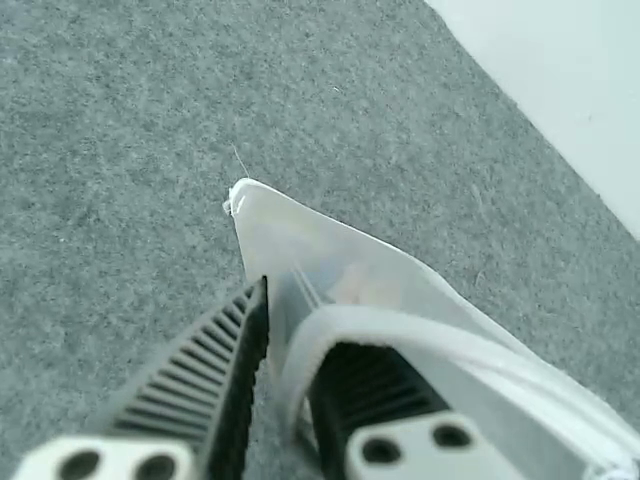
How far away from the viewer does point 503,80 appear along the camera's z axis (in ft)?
1.39

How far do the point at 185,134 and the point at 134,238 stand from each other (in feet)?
0.25

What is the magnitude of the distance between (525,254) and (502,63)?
178 mm

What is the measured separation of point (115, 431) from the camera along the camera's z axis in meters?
0.08

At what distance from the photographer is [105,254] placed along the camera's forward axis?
0.25 meters

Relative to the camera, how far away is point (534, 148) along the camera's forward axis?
0.42 metres

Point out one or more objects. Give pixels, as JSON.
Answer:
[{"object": "pouch", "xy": [331, 271]}]

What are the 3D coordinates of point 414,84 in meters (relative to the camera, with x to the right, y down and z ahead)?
(0.079, -0.134, 0.379)

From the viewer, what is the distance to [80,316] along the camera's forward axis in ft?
0.78

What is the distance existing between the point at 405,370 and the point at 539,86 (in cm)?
40.0

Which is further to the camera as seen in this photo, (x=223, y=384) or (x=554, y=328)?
(x=554, y=328)

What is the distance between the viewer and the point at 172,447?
0.242ft

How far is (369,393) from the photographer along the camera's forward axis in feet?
0.31

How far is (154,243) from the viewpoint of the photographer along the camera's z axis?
0.26 meters

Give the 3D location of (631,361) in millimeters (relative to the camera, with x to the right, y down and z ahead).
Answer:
(274, 104, 397)

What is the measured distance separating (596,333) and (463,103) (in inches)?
9.04

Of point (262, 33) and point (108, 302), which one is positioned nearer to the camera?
point (108, 302)

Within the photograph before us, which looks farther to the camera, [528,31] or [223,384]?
[528,31]
